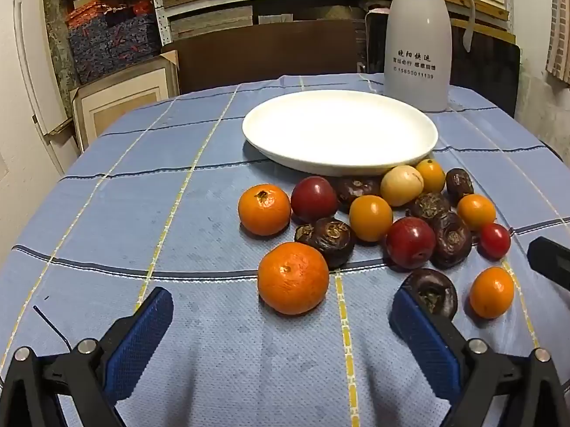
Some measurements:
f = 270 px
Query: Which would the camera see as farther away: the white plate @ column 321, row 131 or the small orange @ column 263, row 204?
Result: The white plate
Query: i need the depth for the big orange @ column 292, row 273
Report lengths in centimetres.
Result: 15.7 centimetres
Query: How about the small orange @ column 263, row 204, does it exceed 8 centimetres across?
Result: No
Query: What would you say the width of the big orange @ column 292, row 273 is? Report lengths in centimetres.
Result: 4.4 centimetres
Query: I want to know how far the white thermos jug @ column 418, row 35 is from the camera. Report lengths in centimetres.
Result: 35.0 centimetres
